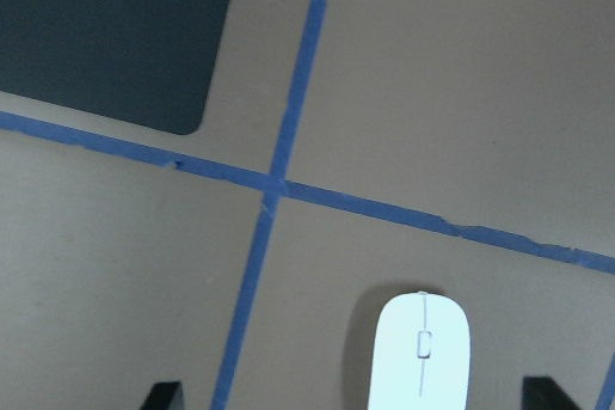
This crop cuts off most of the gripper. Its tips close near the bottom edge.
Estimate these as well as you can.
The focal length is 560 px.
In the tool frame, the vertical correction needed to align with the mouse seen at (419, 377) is 67 mm down.
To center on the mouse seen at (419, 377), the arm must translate right.
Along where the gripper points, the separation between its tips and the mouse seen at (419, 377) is 157 mm.
